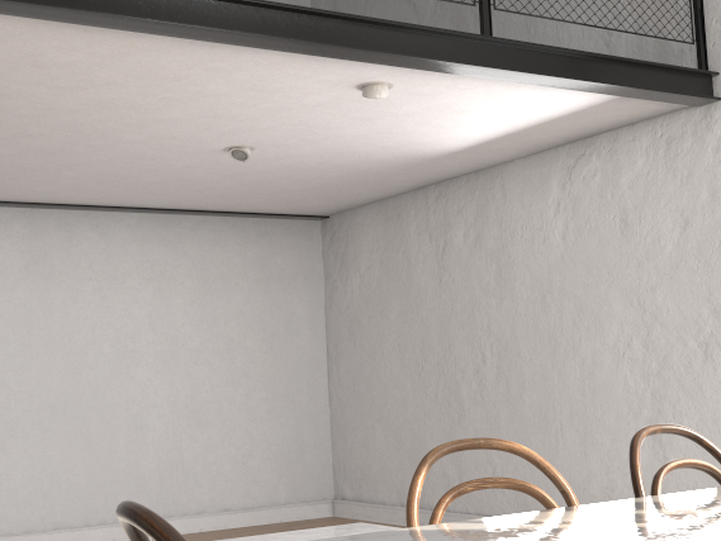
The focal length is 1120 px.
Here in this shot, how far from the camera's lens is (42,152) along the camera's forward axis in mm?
6409

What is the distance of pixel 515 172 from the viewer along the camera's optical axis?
24.1ft

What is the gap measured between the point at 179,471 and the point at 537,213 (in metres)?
3.41

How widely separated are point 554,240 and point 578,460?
4.47 ft

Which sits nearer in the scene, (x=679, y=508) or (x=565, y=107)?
(x=679, y=508)

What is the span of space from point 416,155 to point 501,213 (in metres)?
0.80

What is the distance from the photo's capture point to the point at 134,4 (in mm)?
4254

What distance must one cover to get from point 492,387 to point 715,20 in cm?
277

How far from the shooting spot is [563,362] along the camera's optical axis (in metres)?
6.93

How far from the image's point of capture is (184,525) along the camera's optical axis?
844 cm

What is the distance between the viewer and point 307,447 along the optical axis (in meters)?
9.11

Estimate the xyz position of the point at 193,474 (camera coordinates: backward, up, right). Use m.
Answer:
(-8.55, -1.56, -1.28)

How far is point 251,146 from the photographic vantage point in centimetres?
653

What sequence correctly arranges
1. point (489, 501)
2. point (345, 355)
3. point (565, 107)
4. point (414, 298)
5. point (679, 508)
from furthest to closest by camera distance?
point (345, 355) > point (414, 298) > point (489, 501) > point (565, 107) > point (679, 508)

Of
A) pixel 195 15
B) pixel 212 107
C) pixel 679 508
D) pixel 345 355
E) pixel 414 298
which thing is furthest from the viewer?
pixel 345 355

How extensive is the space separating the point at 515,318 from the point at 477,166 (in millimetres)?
1044

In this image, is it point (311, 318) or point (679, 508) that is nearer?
point (679, 508)

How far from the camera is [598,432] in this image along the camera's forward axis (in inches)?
262

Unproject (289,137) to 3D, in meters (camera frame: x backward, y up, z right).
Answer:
(-6.35, 0.75, -0.40)

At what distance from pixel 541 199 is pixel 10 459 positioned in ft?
13.4

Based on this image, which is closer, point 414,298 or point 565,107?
point 565,107

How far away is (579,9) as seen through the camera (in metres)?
6.87

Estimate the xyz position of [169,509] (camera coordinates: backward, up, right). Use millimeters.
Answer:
(-8415, -1806, -1443)
